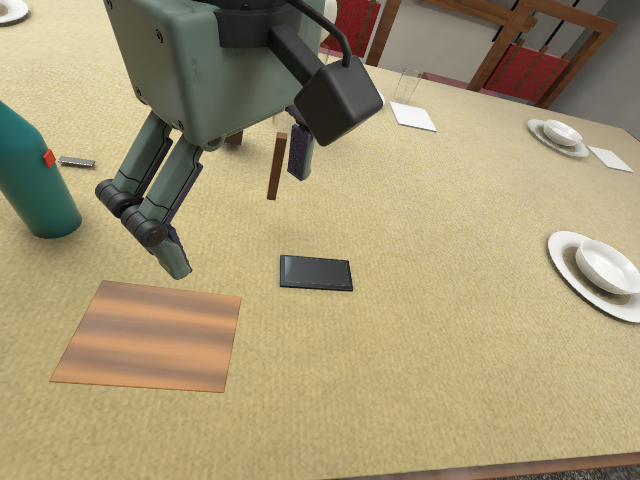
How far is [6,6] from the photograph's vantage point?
84.7cm

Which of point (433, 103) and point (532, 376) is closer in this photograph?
point (532, 376)

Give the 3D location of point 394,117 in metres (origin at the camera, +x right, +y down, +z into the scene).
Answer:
(0.246, -0.404, 1.015)

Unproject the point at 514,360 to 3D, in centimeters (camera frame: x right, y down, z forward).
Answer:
(34.0, 21.0, 53.7)

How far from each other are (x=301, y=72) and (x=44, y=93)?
839 mm

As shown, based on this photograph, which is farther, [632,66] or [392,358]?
[632,66]

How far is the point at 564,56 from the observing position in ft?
5.089

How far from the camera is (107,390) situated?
367 mm

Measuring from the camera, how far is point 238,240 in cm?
55.0

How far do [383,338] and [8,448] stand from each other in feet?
1.527

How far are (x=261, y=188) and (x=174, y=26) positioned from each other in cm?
55.0

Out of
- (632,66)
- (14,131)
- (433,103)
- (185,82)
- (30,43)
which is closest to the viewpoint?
(185,82)

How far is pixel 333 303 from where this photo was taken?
0.518m

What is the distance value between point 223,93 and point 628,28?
418.8 centimetres

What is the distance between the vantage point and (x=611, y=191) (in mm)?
1074

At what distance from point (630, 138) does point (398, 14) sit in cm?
164.2

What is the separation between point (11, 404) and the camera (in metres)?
0.338

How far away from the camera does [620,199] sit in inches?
41.41

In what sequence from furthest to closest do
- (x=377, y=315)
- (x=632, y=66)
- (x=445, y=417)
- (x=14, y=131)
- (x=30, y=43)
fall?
(x=632, y=66) > (x=30, y=43) > (x=377, y=315) > (x=445, y=417) > (x=14, y=131)

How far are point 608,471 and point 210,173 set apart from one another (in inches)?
71.86

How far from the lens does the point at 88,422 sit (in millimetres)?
345

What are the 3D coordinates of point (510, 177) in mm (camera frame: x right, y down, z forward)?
(591, -194, 954)

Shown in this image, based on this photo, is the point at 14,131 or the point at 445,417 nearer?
the point at 14,131
